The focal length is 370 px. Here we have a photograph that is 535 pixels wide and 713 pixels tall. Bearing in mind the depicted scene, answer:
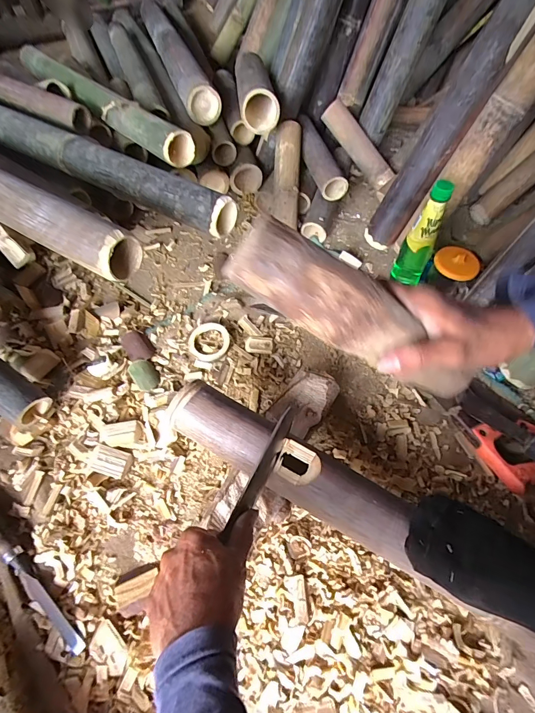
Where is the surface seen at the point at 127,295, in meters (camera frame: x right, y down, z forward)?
(-0.269, -0.118, 0.706)

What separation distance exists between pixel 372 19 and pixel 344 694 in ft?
3.780

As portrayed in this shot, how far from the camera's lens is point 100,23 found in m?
1.157

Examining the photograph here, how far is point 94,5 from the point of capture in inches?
51.12

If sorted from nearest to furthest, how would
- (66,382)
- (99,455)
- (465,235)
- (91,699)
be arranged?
(91,699)
(99,455)
(66,382)
(465,235)

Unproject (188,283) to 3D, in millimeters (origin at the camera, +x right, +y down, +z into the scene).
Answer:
(-157, -146, 731)

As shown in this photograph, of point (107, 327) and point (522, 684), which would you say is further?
point (107, 327)

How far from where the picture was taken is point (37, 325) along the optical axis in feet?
2.113

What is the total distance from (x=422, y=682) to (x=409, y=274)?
0.624 meters

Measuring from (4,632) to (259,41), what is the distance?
4.614 feet

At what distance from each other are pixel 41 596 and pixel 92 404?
0.254 meters

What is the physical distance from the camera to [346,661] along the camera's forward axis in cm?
42.6

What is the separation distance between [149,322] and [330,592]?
0.514m

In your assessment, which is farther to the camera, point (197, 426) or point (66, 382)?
point (66, 382)

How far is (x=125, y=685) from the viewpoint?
16.04 inches

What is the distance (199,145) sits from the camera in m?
0.779

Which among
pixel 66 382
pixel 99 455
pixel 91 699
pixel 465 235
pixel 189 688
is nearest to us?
pixel 189 688

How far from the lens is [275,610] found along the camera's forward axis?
0.450 metres

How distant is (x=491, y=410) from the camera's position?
1.870 feet

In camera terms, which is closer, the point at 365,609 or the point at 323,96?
the point at 365,609

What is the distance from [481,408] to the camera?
56.9 centimetres

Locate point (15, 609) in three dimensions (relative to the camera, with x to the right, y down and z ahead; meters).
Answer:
(-0.300, 0.301, 0.436)

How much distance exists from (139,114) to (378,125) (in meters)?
0.525
